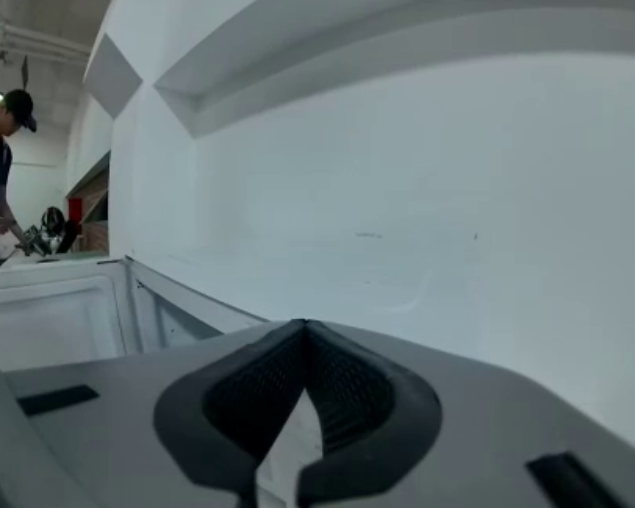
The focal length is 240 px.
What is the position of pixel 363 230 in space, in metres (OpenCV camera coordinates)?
(0.082, -0.040, 0.415)

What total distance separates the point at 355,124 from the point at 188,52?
1.488ft

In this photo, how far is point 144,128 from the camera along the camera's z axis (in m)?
0.530

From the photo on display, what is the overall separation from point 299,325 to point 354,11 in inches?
21.25

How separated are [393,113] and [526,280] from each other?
343mm

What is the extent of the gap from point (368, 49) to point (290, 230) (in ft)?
1.331

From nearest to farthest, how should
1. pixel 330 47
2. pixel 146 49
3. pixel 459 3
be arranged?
1. pixel 459 3
2. pixel 330 47
3. pixel 146 49

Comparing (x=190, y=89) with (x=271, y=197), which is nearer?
(x=271, y=197)

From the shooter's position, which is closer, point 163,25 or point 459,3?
point 459,3

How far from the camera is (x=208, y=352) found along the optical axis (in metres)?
0.083

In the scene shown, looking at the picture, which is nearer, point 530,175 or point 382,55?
point 530,175

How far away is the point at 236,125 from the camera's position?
0.544m

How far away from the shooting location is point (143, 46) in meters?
0.438

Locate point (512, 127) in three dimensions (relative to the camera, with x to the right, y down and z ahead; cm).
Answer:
(29.5, -17.3, 25.9)

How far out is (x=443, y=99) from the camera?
30.0 cm

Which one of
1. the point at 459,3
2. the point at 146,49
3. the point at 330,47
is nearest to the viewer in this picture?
the point at 459,3

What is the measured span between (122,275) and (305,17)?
57.9 cm

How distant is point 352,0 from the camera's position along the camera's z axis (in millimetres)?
275

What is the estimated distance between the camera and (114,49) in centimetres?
38.7

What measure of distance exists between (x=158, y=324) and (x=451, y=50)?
2.248ft

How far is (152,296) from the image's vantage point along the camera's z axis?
1.147 ft

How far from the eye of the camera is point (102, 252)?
65.88 inches

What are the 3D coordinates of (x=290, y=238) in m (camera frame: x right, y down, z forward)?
(-0.059, -0.033, 0.505)
